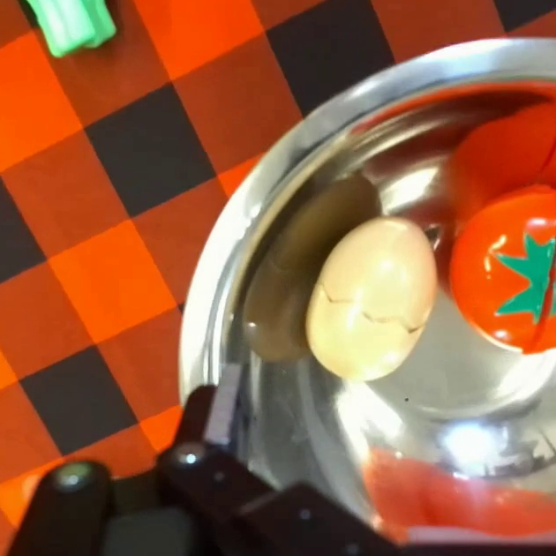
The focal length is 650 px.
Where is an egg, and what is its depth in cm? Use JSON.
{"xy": [375, 289], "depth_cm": 22.6}
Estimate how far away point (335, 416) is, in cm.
25.8
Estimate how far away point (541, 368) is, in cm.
25.8
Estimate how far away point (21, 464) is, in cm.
29.8
